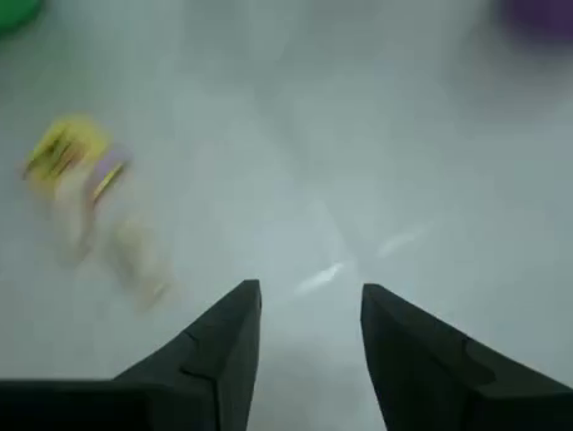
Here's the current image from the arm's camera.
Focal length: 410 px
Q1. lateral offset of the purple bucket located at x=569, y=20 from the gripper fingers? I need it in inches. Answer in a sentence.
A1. It comes to 9.8 in to the right.

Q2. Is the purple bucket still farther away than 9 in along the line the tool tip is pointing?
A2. yep

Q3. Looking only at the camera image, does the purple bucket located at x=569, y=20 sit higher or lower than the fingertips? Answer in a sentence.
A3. The purple bucket located at x=569, y=20 is higher in the camera image.

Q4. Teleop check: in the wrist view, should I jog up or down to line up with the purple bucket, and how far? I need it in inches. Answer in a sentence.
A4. That's 4.0 in up, gripper frame.

